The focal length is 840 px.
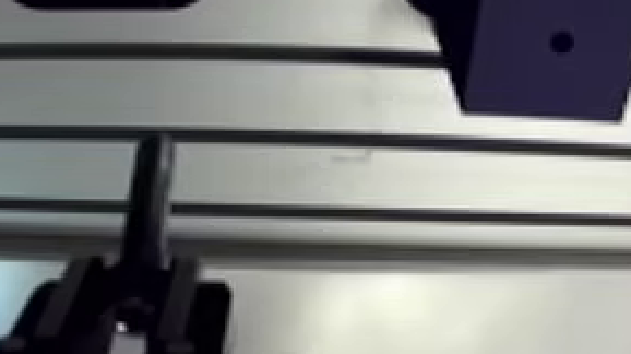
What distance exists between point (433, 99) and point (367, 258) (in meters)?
0.11

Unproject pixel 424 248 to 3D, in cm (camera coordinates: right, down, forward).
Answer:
(6.4, 4.1, 48.6)

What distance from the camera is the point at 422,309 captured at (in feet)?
1.65

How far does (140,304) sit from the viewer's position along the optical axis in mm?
162

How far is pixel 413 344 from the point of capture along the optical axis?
0.52m

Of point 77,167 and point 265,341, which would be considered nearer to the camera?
point 77,167

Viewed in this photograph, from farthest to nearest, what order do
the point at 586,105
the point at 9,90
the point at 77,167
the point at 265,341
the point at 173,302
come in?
the point at 265,341 → the point at 77,167 → the point at 9,90 → the point at 586,105 → the point at 173,302

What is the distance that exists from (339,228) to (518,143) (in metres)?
0.11

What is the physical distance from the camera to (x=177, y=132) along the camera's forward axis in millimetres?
439

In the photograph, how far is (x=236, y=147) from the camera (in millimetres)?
440

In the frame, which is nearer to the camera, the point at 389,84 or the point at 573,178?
the point at 389,84

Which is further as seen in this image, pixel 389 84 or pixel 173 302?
pixel 389 84

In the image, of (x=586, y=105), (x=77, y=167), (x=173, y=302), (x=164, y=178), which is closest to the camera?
(x=173, y=302)

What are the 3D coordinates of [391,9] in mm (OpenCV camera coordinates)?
(37, -80, 395)

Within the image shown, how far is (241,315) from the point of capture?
1.636ft

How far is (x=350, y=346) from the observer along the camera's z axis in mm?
520

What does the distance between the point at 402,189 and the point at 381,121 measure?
0.05 m

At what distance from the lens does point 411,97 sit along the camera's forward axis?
425 millimetres

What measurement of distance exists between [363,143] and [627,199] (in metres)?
0.16

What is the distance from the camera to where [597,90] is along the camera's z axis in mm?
341

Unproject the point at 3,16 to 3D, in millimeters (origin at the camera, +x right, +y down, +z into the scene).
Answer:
(-153, -80, 388)

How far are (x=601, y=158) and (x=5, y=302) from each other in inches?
14.30

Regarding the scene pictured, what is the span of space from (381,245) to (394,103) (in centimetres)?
9.7
